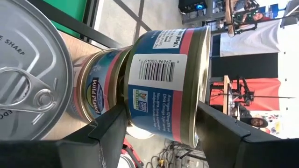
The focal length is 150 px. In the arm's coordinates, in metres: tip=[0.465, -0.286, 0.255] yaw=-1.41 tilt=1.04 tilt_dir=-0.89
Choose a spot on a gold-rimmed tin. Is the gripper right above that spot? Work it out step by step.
Gold-rimmed tin: pixel (98, 94)
Spot straight below the gripper: (120, 106)
Offset right in the picture ≈ -0.023 m
Offset up in the picture ≈ 0.011 m
Picture right, in the arm's axes = (cos(yaw), sin(yaw)) = (cos(-1.41), sin(-1.41)) = (0.160, -0.987)
Picture up, in the arm's axes = (-sin(yaw), cos(yaw)) = (0.987, 0.160)
Move = offset right · picture right + offset up · picture up = -0.023 · (0.160, -0.987) + 0.011 · (0.987, 0.160) = (0.007, 0.024) m
New position = tip + move = (0.465, -0.286) + (0.007, 0.024) = (0.472, -0.262) m
Length of the move = √(0.007² + 0.024²) = 0.025 m
Lined up (within 0.02 m)? 0.025 ≥ 0.02, so no
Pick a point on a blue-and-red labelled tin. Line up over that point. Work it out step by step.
Blue-and-red labelled tin: pixel (163, 79)
Spot straight below the gripper: (120, 106)
Offset right in the picture ≈ -0.022 m, after correcting for the viewing angle (in raw pixels, the point is right of the landing spot)
Offset up in the picture ≈ 0.019 m
Picture right, in the arm's axes = (cos(yaw), sin(yaw)) = (cos(-1.41), sin(-1.41)) = (0.160, -0.987)
Picture up, in the arm's axes = (-sin(yaw), cos(yaw)) = (0.987, 0.160)
Move = offset right · picture right + offset up · picture up = -0.022 · (0.160, -0.987) + 0.019 · (0.987, 0.160) = (0.015, 0.025) m
New position = tip + move = (0.465, -0.286) + (0.015, 0.025) = (0.480, -0.261) m
Length of the move = √(0.015² + 0.025²) = 0.029 m
Lined up before the move (within 0.02 m)? 0.029 ≥ 0.02, so no
